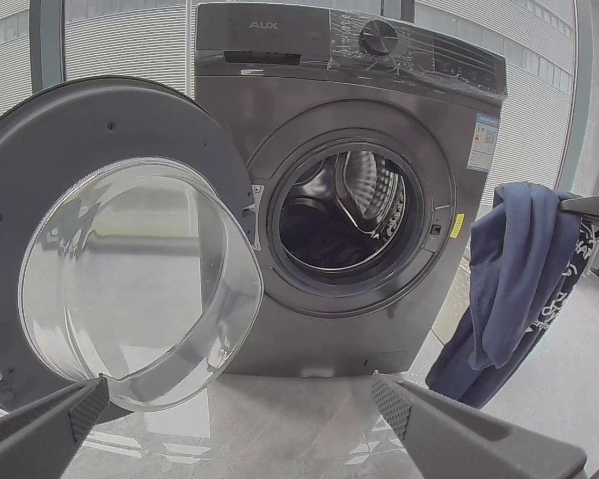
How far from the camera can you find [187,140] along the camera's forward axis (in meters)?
0.29

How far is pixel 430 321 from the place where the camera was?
2.276ft

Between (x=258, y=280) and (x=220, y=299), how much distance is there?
76mm

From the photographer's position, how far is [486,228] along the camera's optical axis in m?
0.33

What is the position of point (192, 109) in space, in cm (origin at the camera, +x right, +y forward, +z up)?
(-11.6, 28.4, 15.1)

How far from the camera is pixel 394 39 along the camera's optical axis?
1.296 feet

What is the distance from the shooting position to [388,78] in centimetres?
42.6

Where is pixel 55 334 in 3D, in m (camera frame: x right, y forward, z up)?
(-0.234, 0.197, -0.097)

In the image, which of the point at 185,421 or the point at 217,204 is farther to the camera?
the point at 185,421

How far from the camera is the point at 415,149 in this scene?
50.1 cm

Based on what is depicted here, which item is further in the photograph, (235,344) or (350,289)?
(350,289)

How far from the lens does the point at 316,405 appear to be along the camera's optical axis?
26.17 inches

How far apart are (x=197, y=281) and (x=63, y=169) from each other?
0.23m

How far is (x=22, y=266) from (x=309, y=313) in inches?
21.51

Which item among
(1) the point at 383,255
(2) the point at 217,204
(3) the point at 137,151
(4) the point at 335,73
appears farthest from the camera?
(1) the point at 383,255

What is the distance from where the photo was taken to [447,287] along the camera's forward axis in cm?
64.9

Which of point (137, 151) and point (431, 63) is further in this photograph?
point (431, 63)

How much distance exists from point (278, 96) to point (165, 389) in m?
0.46

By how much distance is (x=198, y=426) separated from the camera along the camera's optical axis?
545 millimetres

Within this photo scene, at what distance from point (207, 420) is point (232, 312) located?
15.52 inches

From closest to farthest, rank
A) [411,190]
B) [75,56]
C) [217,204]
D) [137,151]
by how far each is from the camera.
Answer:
[137,151]
[217,204]
[411,190]
[75,56]

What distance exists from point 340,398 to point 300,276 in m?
0.38

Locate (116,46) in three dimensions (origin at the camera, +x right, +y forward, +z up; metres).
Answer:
(-0.727, 0.859, 0.836)
